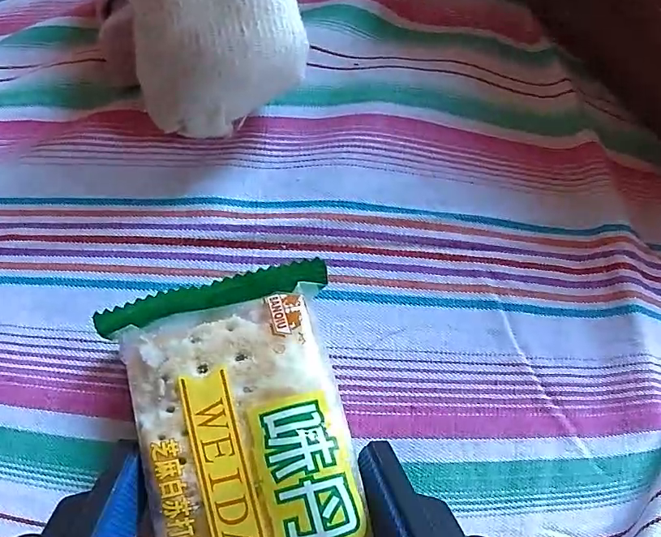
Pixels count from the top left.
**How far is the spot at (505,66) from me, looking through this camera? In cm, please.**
I'd estimate 20.2 centimeters.

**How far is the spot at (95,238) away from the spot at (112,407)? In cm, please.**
Around 5.4 centimeters.

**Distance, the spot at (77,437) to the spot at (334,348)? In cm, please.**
About 7.4 centimeters, straight-line.

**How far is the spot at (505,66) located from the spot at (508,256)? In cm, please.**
That's roughly 10.1 centimeters.

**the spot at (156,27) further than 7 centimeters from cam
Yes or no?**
yes

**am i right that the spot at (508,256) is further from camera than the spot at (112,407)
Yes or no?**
yes

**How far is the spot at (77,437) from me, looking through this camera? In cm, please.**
I'd say 11.4 centimeters.

